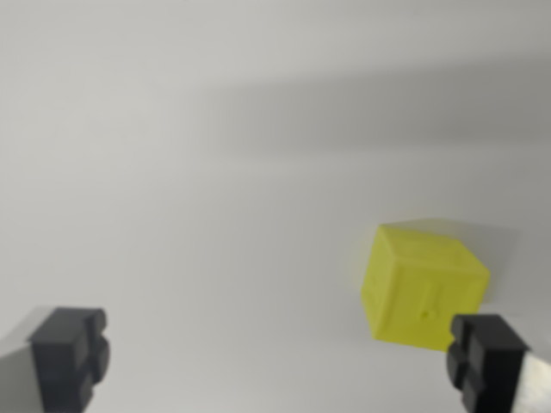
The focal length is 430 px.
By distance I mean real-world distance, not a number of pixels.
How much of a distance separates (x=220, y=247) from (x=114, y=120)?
0.344 ft

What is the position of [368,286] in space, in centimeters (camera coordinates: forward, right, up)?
(28.6, 5.6, -5.2)

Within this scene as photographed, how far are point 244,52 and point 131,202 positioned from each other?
12.0cm

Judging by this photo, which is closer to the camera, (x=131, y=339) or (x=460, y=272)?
(x=460, y=272)

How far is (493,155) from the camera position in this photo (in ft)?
0.894

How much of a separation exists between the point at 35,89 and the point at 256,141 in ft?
0.447

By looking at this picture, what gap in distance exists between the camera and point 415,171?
0.276 m

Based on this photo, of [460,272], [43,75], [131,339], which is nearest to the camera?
[460,272]

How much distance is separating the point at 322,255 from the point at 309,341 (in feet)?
0.221

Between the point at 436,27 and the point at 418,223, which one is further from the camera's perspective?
the point at 418,223

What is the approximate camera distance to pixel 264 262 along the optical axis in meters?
0.298

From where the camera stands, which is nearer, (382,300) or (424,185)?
(382,300)

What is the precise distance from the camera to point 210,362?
1.057 feet

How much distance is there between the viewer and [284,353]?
319 millimetres

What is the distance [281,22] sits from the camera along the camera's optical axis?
0.252 meters

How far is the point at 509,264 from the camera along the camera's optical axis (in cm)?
29.5

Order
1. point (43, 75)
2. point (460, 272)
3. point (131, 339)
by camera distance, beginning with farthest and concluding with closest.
1. point (131, 339)
2. point (43, 75)
3. point (460, 272)

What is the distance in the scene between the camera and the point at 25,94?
0.267 meters

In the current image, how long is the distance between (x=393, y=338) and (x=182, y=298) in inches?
5.71

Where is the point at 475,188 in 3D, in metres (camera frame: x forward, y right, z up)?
(0.279, 0.123, 0.012)

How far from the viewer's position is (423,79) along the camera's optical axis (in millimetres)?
260

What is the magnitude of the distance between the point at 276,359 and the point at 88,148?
0.639 ft

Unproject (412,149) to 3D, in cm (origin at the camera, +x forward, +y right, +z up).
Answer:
(27.2, 8.1, 3.7)
